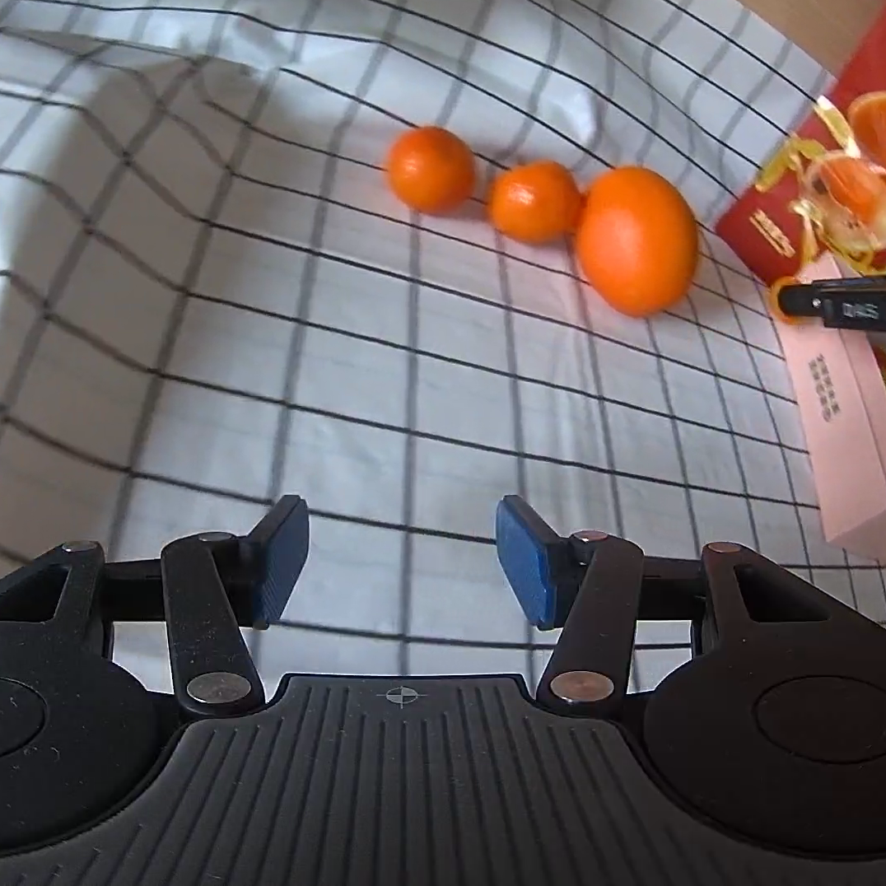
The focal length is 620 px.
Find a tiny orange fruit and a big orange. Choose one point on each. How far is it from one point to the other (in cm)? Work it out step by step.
Tiny orange fruit: pixel (431, 167), depth ≈ 28.7 cm
Big orange: pixel (637, 238), depth ≈ 28.2 cm
Gap across the image ≈ 10.6 cm
Depth gap = 28.7 − 28.2 = 0.5 cm
Straight-line distance = √(gap across the image² + depth gap²) = √(10.6² + 0.5²) = 10.6 cm
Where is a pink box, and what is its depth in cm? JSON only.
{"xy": [875, 513], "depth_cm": 25.7}
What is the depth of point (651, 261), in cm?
28.3
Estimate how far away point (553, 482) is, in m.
0.243
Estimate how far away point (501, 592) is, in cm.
20.7
